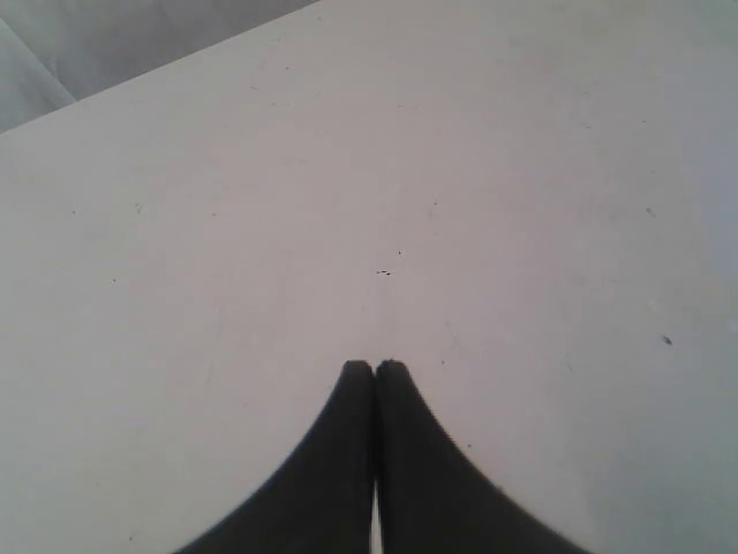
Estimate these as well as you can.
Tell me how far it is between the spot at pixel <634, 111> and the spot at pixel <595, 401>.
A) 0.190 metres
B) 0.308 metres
A) 0.190 metres
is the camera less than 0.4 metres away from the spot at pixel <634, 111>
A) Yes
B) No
A) Yes
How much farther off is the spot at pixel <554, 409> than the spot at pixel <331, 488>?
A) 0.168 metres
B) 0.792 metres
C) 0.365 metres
A) 0.168 metres
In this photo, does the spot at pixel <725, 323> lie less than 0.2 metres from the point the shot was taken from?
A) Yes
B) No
B) No
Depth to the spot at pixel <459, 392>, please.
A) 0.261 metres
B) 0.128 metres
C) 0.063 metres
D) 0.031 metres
A) 0.261 metres
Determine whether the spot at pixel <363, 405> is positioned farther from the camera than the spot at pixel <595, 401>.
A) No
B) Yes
A) No
